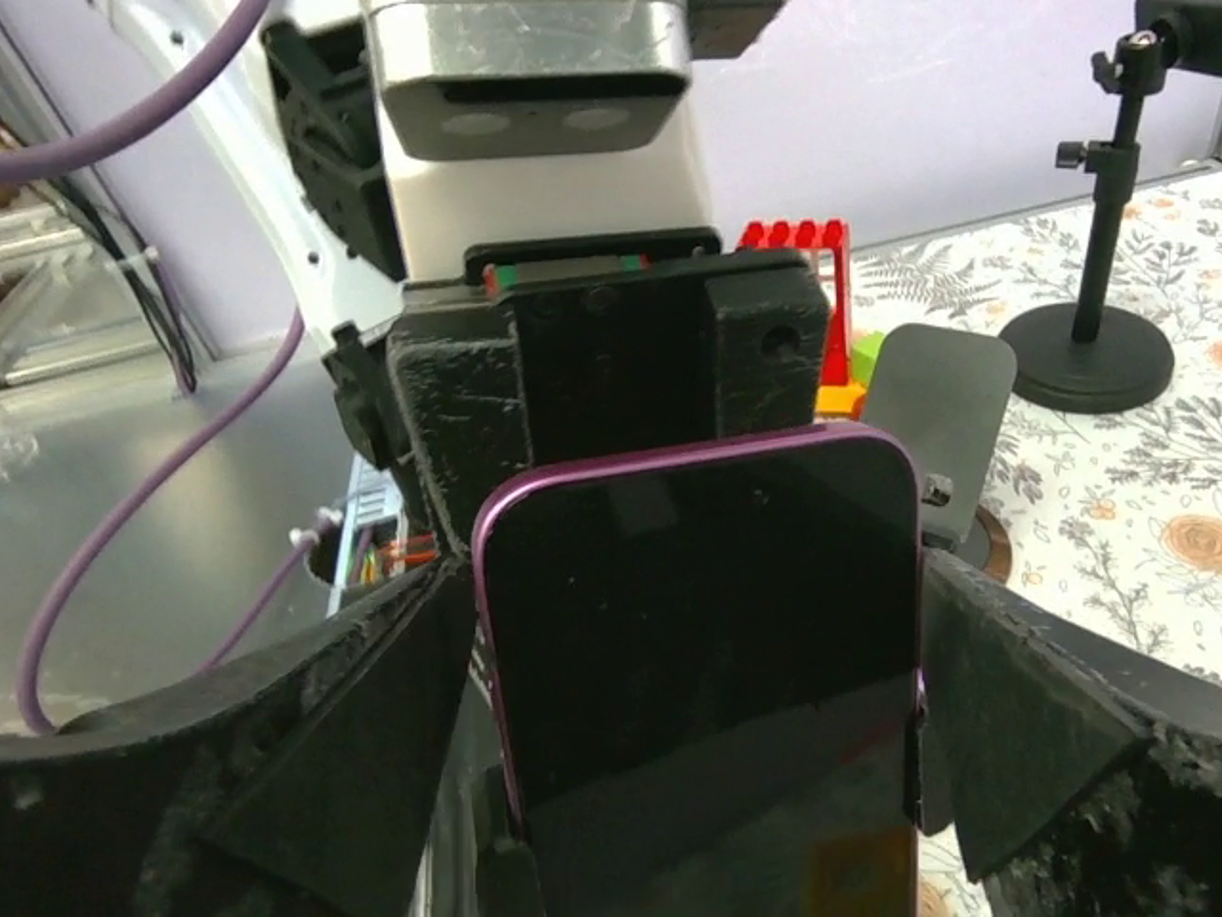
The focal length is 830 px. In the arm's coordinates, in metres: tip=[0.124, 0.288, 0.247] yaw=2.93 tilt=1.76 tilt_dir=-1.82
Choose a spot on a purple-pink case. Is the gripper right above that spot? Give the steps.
Purple-pink case: at (760, 444)
Spot straight below the gripper: (688, 569)
Gap right in the picture ≈ 0.017 m
Gap up in the picture ≈ -0.006 m (measured in the arm's xy plane; from this camera angle, the point appears above the landing spot)
Picture right, in the arm's axes = (cos(yaw), sin(yaw)) = (cos(2.93), sin(2.93)) = (-0.978, 0.210)
Picture up, in the arm's axes = (-sin(yaw), cos(yaw)) = (-0.210, -0.978)
Move = gap right × picture right + gap up × picture up = 0.017 × (-0.978, 0.210) + (-0.006) × (-0.210, -0.978) = (-0.015, 0.009) m
Goal = tip + move = (0.124, 0.288) + (-0.015, 0.009) = (0.109, 0.297) m
Distance to move = √((-0.015)² + 0.009²) = 0.017 m
Lined up (within 0.02 m)? 0.017 < 0.02, so yes
